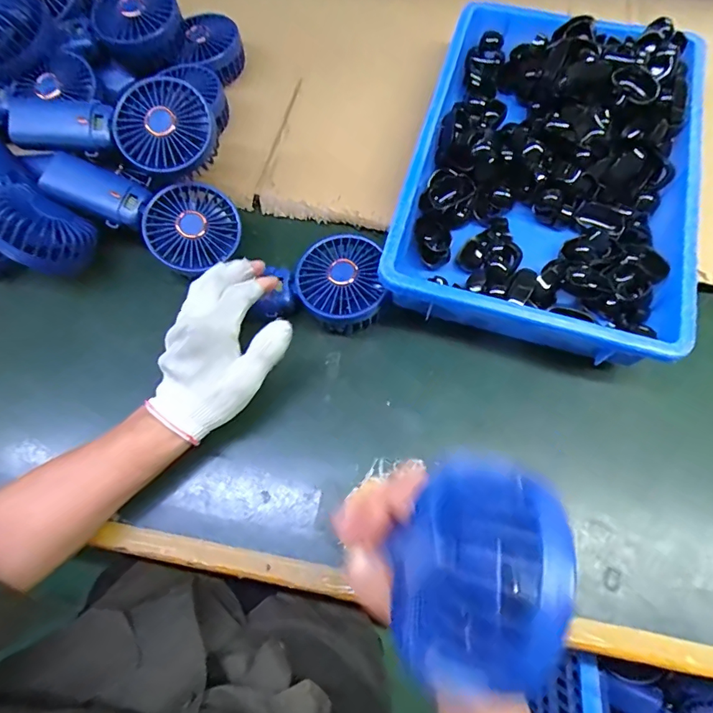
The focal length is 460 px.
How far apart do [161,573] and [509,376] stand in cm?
38.7

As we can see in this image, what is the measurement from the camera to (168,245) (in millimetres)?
436

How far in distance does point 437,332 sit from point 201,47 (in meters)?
0.414

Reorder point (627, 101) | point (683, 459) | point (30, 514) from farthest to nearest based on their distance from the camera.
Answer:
point (627, 101) > point (683, 459) > point (30, 514)

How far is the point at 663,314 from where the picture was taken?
1.242 ft

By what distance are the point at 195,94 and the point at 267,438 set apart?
322 mm

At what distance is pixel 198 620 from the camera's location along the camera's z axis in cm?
41.2

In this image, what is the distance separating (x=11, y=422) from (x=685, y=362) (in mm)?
932

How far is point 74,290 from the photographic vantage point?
0.528m

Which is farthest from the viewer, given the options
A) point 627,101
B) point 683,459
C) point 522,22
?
point 522,22

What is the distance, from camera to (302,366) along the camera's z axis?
16.34 inches

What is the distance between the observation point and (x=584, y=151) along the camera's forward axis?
429mm

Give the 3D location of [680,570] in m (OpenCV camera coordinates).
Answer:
(0.251, 0.166, 0.357)

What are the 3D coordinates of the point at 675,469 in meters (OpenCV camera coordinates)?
(0.270, 0.095, 0.389)

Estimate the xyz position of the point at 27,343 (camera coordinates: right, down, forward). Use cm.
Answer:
(-45.6, -1.9, 63.9)

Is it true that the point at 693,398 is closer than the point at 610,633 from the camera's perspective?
No

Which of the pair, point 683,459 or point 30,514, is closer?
point 30,514

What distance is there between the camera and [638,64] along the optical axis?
433 mm

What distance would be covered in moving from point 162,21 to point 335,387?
42.3cm

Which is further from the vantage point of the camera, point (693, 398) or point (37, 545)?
point (693, 398)

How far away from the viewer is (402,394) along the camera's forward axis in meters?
0.427

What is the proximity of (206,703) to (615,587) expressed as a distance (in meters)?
0.323

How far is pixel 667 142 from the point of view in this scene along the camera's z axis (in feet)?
1.417
